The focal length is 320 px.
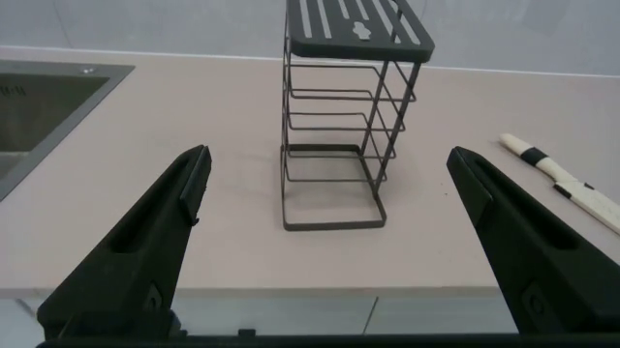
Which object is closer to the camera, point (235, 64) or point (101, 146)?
point (101, 146)

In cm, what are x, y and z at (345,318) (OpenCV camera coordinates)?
(4.0, 14.8, 34.9)

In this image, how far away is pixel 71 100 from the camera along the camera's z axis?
60.6 centimetres

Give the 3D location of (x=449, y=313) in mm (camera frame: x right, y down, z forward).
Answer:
(153, 142, 345)

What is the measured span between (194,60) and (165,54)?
75 millimetres

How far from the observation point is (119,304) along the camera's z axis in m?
0.066

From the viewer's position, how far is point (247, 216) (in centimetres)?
35.8

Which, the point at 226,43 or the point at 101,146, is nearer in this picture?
the point at 101,146

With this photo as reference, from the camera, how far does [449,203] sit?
396 millimetres

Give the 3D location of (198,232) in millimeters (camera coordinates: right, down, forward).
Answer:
(-117, 52, 337)

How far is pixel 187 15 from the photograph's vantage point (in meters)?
0.659

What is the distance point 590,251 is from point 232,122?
1.581ft

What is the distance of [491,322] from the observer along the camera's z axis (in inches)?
14.37

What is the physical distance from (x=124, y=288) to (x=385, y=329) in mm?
356

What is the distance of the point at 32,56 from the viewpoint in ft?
2.126

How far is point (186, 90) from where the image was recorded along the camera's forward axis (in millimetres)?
577

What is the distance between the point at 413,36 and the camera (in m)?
0.253

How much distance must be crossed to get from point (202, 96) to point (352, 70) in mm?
333

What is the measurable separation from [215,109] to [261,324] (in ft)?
1.141

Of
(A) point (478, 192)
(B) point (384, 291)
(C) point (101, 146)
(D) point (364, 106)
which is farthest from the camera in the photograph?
(D) point (364, 106)

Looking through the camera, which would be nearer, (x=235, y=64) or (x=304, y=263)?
(x=304, y=263)

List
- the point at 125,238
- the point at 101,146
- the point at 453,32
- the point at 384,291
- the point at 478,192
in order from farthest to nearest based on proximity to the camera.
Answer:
the point at 453,32 → the point at 101,146 → the point at 384,291 → the point at 478,192 → the point at 125,238

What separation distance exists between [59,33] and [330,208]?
2.341ft
